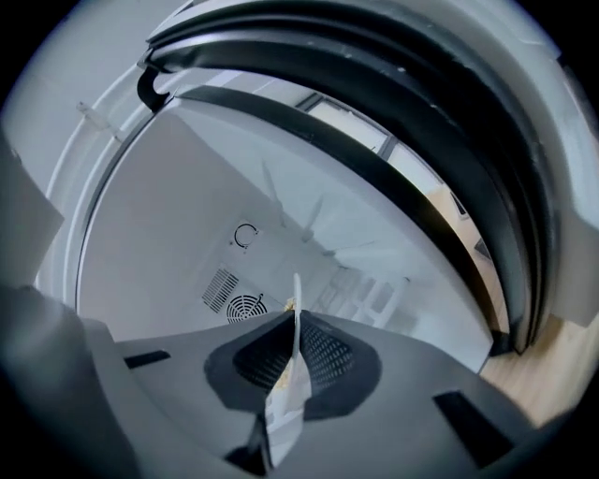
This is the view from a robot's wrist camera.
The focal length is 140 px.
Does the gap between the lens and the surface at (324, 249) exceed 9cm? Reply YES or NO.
YES
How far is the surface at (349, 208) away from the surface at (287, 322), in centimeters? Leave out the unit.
8.6
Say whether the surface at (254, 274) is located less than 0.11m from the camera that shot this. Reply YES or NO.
NO
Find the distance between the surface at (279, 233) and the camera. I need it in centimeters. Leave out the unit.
26.0
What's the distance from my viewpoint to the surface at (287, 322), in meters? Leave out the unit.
0.093
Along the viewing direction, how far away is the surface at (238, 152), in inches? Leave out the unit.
3.2
